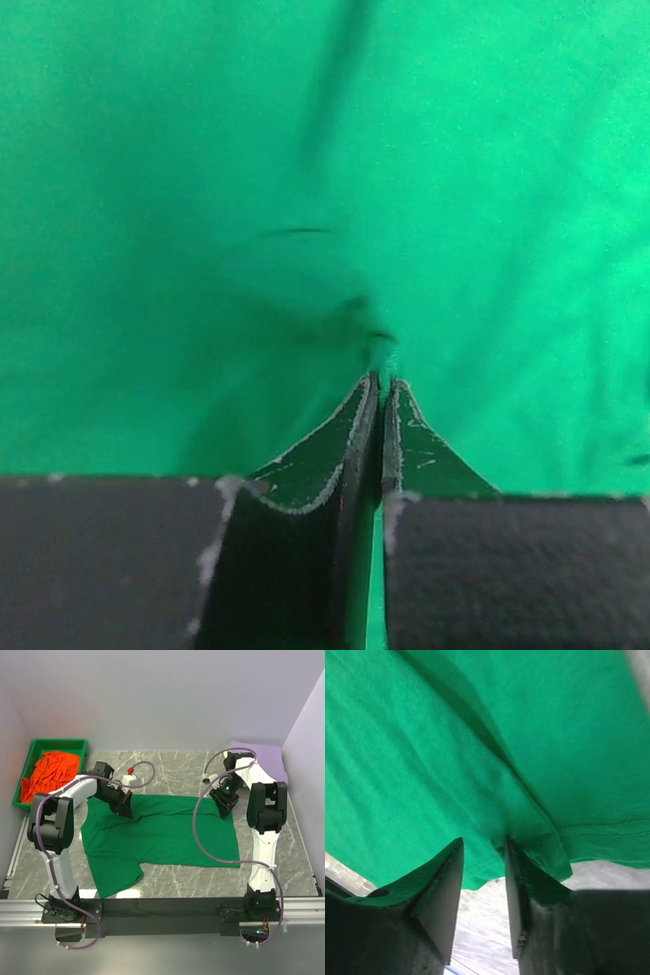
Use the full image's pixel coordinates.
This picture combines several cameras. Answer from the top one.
Query: Need the left-right offset of the green cloth near (448,178) wrt the fingertips. No need to be exact.
Result: 2 cm to the right
Query: How far forward of the tool tip is the green cloth near (448,178), along the tool axis? No need to be exact.
Result: approx. 9 cm
